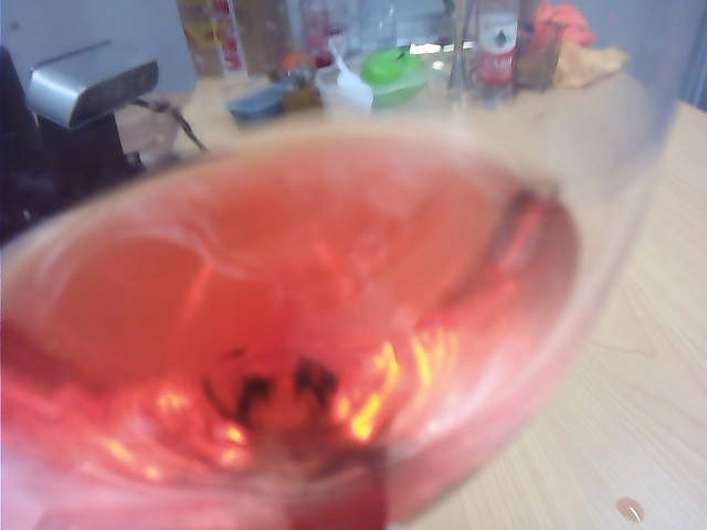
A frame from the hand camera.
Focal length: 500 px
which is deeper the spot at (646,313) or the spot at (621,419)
the spot at (646,313)

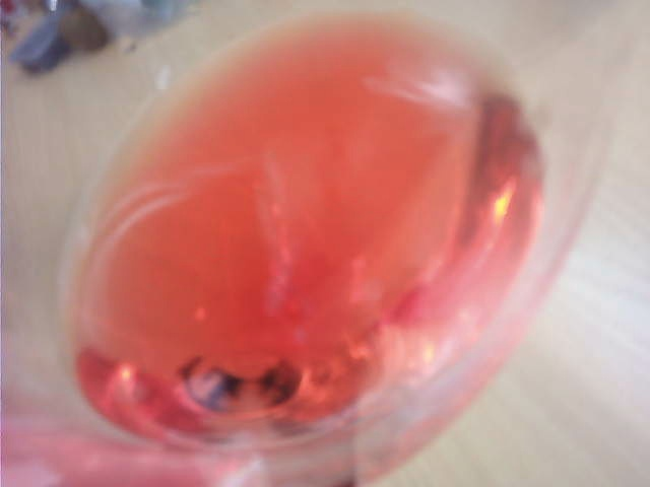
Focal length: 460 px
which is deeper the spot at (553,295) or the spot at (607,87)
the spot at (607,87)

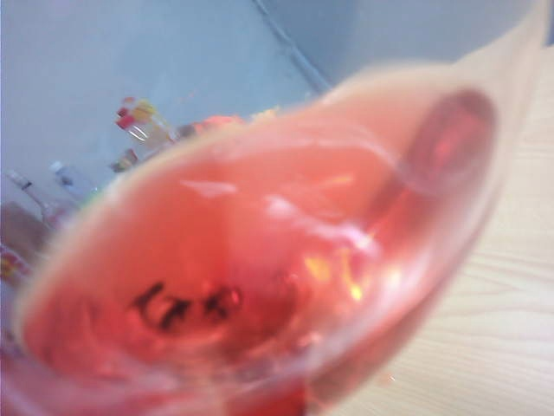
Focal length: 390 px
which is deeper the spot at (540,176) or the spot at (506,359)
the spot at (540,176)

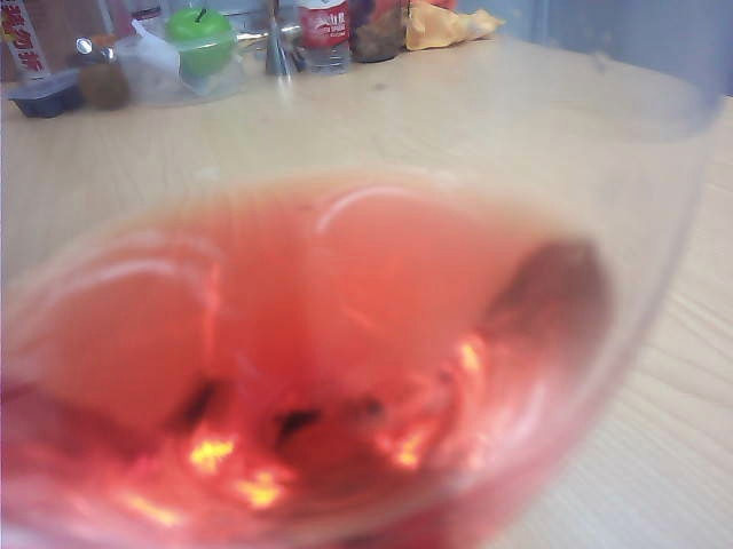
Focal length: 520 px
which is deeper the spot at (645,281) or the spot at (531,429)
the spot at (645,281)

